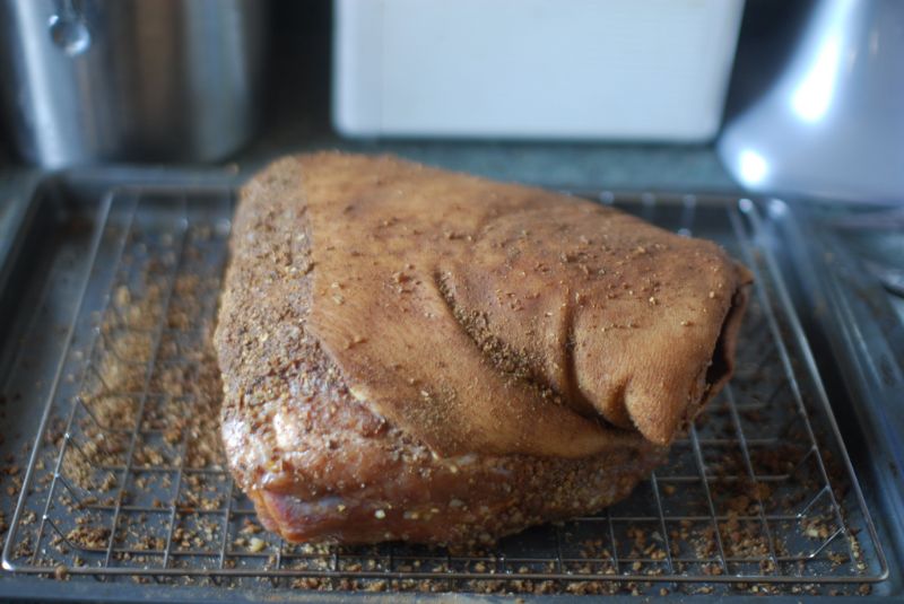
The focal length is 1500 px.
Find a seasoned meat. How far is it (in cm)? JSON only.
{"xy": [455, 352], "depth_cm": 72.0}
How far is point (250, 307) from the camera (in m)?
0.765
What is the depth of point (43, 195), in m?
0.946
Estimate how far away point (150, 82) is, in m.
0.957
